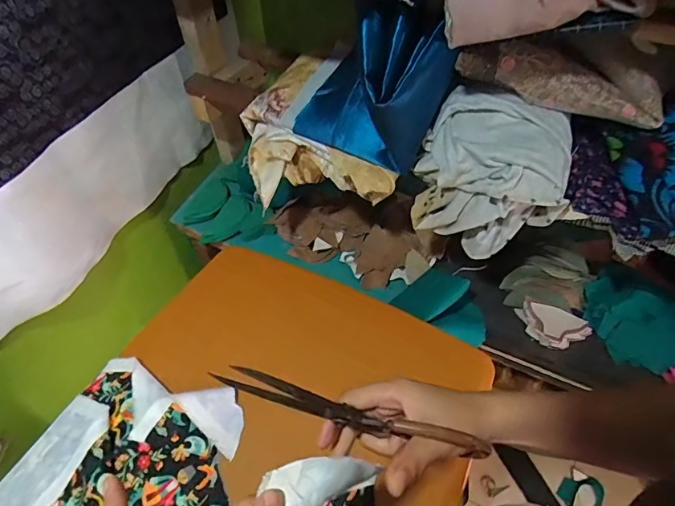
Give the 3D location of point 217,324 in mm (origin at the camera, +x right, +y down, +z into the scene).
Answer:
(-202, 120, 764)

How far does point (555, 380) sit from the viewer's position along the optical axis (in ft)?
2.408

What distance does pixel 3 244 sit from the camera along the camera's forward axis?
673 millimetres

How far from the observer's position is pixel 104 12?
27.51 inches

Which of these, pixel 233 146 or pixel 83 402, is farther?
pixel 233 146

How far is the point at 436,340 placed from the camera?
0.649 meters

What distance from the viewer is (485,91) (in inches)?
23.20

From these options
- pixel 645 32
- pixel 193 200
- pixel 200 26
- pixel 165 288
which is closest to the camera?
pixel 645 32

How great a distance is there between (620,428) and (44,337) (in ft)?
3.045

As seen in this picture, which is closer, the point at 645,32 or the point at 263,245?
the point at 645,32

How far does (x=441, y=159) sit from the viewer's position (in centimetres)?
58.8

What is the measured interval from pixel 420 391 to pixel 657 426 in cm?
18.5

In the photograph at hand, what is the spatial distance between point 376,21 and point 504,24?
0.538ft

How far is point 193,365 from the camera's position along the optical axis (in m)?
0.754

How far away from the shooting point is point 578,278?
0.753 m

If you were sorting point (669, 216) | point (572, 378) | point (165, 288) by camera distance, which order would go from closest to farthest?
point (669, 216), point (572, 378), point (165, 288)

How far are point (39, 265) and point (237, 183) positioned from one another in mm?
381

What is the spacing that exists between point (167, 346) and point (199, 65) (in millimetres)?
533

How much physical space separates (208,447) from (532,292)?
0.556 m

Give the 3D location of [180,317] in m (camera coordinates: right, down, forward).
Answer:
(-0.312, 0.127, 0.905)

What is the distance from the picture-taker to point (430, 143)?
606 mm

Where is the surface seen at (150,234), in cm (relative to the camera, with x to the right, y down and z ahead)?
(-41.5, -4.1, 101.3)
